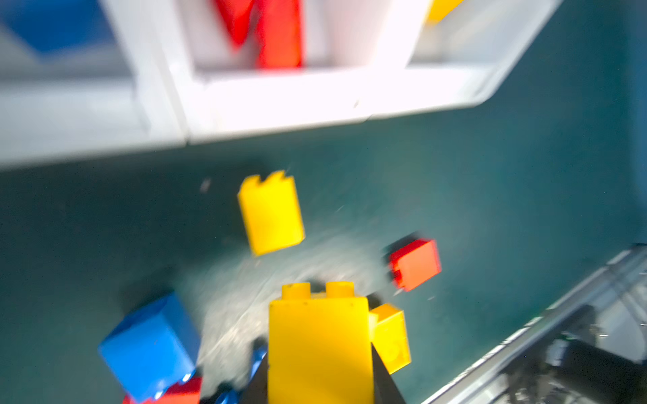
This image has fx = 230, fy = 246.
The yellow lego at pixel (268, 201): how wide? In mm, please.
It measures about 36 millimeters.
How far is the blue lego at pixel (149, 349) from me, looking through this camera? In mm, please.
Looks like 124 millimeters.
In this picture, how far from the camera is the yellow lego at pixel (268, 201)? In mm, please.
142 millimeters, roughly.
